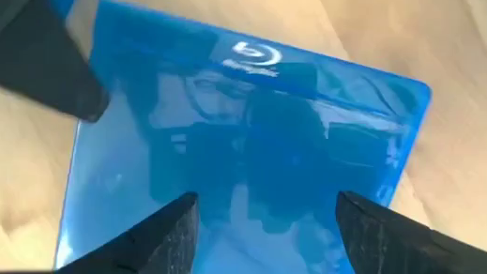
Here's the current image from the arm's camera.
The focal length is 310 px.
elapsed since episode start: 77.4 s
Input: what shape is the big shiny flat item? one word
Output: Rectangular
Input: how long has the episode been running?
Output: It's been running for 77.4 s.
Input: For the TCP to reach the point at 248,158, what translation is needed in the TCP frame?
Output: left by 6 mm / up by 10 mm / forward by 24 mm
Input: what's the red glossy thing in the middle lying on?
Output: The glossy thing in the middle is blue, not red, and it's lying on a light wood-look surface.
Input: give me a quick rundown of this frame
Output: A flat, shiny blue item with a small pale marking near its top edge lies on a light wood-look surface. Dark, blurry parts that look like gripper fingers come in at the bottom, and another dark piece sticks in from the upper left.
